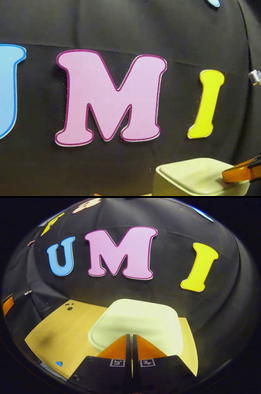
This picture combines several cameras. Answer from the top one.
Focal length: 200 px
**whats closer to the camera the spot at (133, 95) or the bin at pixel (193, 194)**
bin at pixel (193, 194)

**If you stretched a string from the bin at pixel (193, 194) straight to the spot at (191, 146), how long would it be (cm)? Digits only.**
45.2

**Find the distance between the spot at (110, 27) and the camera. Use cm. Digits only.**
59.4

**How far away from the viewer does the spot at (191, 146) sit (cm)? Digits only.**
77.1

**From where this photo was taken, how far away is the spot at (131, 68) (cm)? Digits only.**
62.8

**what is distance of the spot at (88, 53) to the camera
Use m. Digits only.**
0.556

